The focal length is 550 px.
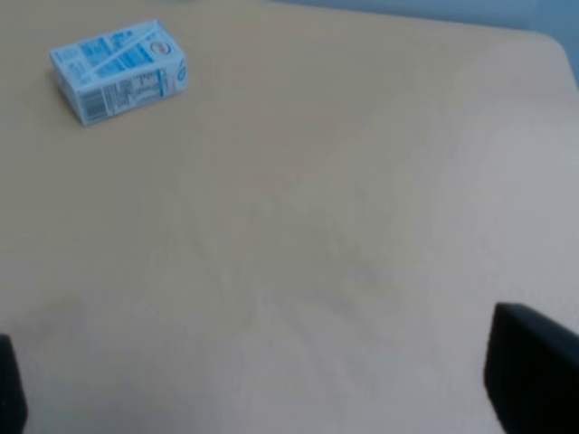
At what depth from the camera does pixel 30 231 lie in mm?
431

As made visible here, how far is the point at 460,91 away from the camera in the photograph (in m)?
0.569

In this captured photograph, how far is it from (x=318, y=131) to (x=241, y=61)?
0.120 meters

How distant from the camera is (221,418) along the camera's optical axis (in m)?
0.364

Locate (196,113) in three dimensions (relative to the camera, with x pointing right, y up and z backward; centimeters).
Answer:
(-9.1, 10.7, -51.9)

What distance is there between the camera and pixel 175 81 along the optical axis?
51.6 centimetres

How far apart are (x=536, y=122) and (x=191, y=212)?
1.152 feet

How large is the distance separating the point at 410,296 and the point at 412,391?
7.5 cm

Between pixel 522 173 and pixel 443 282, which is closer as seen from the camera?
pixel 443 282

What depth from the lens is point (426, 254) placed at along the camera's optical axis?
452 millimetres

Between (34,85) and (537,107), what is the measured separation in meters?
0.489

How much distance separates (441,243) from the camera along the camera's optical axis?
1.507 feet

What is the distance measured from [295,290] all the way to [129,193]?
0.161 m

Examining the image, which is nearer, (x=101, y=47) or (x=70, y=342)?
(x=70, y=342)

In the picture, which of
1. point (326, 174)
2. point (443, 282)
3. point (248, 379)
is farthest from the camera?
point (326, 174)

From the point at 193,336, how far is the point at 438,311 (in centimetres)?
18.4

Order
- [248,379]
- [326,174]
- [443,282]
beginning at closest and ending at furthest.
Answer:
[248,379]
[443,282]
[326,174]

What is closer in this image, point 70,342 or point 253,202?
point 70,342

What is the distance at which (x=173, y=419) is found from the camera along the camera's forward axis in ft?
1.186

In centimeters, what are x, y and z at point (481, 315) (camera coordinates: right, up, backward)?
(14.2, -6.6, -42.5)

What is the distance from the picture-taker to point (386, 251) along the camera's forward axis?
0.450 meters

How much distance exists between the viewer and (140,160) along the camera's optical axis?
18.94 inches

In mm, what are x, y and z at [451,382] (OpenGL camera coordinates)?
(110, -108, -392)
